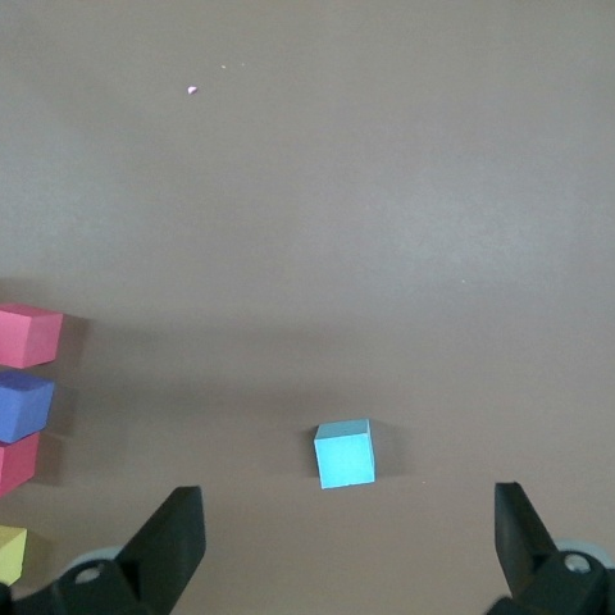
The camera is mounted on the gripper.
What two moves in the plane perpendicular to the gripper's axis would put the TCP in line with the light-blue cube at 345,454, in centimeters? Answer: 2.9 centimeters to the left, 14.9 centimeters down.
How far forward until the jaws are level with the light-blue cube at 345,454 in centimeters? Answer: 38.1 centimeters.
